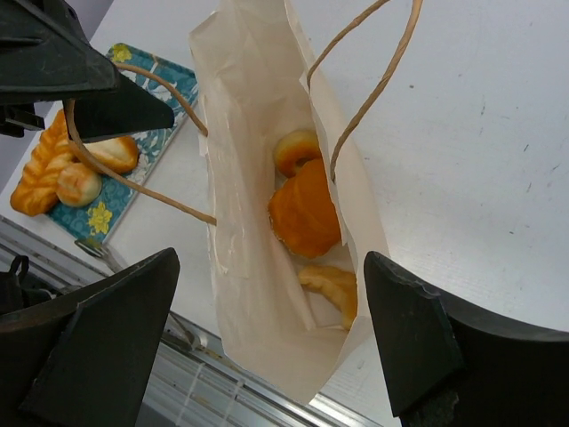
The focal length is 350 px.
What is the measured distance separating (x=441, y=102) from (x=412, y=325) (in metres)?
0.532

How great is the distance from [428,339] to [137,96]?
0.244 meters

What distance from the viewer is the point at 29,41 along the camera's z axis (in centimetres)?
15.3

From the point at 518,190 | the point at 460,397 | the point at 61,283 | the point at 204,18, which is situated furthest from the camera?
the point at 204,18

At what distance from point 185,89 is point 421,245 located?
1.679ft

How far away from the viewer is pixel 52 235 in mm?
664

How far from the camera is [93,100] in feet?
0.805

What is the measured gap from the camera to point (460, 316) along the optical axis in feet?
0.260

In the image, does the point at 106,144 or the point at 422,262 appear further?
the point at 106,144

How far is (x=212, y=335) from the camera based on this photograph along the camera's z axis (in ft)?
1.758

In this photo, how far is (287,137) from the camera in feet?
1.594

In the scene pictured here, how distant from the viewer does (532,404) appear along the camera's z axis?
0.054m

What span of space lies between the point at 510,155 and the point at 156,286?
0.533 m

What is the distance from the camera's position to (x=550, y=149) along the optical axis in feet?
1.578

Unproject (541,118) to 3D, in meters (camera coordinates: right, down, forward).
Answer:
(0.369, -0.144, 0.494)

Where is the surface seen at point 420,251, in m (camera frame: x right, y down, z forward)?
(0.192, 0.046, 0.489)

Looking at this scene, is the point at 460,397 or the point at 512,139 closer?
the point at 460,397

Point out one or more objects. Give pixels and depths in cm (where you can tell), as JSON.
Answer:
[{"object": "ring bagel", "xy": [296, 149]}, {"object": "braided loaf", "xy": [38, 178], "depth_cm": 64.7}]
